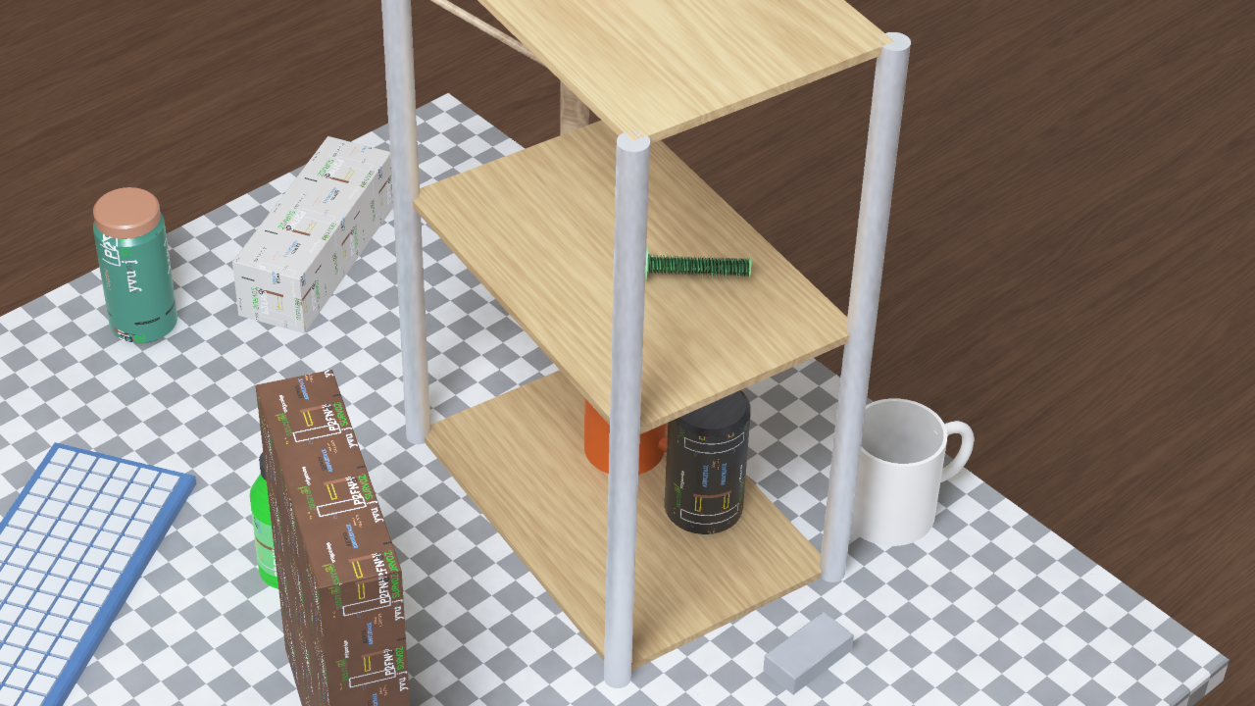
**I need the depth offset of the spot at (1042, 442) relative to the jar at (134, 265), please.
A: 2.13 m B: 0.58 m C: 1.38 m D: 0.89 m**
D

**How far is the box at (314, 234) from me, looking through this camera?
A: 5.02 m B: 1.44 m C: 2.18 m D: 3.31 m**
C

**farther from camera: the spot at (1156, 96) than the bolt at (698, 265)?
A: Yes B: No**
A

